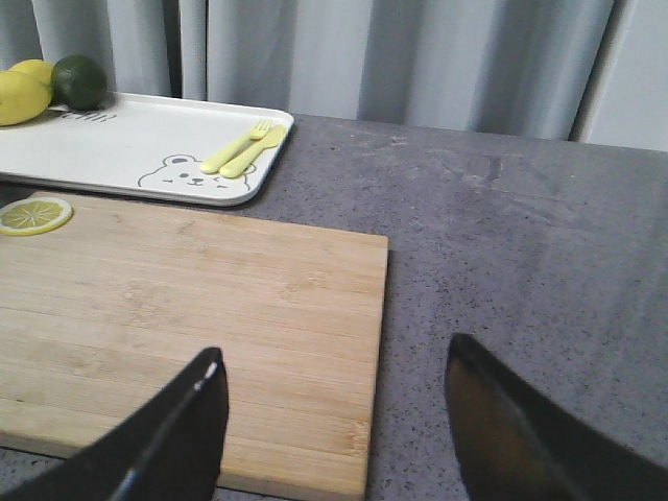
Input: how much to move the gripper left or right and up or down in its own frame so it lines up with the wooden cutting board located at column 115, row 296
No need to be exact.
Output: It's 15 cm left and 9 cm down in the gripper's frame.
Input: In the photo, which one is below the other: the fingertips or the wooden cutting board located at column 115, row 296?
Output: The fingertips appear below the wooden cutting board located at column 115, row 296 in the photo.
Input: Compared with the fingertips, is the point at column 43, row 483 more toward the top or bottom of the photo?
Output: The point at column 43, row 483 is nearer the bottom of the photo than the fingertips.
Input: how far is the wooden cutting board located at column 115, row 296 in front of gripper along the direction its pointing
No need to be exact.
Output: About 22 cm, forward only.
